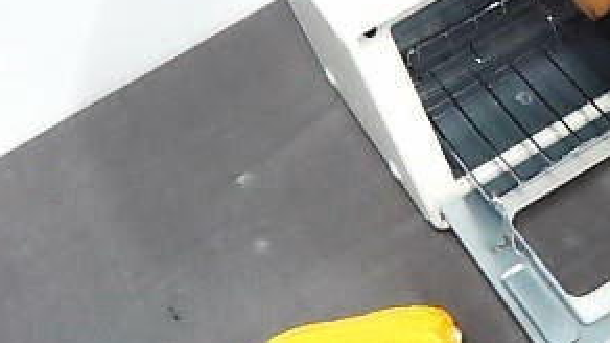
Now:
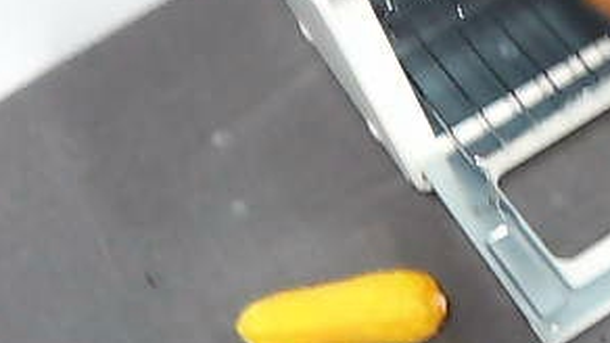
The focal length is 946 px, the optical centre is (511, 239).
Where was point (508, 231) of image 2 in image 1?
[522, 267]
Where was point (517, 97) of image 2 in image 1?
[533, 140]
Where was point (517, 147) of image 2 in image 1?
[532, 187]
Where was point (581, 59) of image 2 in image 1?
[596, 106]
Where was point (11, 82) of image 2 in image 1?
[43, 122]
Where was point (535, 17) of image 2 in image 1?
[552, 66]
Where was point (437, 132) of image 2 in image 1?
[456, 174]
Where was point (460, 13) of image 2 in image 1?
[479, 61]
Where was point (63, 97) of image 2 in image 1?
[93, 137]
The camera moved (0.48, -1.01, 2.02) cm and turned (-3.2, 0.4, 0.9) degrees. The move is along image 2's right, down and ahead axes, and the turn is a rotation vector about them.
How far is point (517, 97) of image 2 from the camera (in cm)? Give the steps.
Same point in image 1: (533, 140)
Lens distortion: small
With the camera's turn undone = (533, 140) rotated by (3.2, -0.4, -0.9) degrees = (525, 86)
Shift in y = 86 − 97 = -11 px
Pixels from centre = 86 − 239 = -153 px
Depth = (focal length × move down − pixels from centre × move ahead) / shift = (946 × (-1.01) − (-153) × 2.02) / (-11) = (-955.46 − (-309.06)) / (-11) = -646.4 / (-11) = 58.8 cm
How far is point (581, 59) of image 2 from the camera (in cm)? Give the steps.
Same point in image 1: (596, 106)
Lens distortion: small
With the camera's turn undone = (596, 106) rotated by (3.2, -0.4, -0.9) degrees = (588, 50)
Shift in y = 50 − 59 = -9 px, too small to triangulate
Estimated depth ≈ 60.0 cm
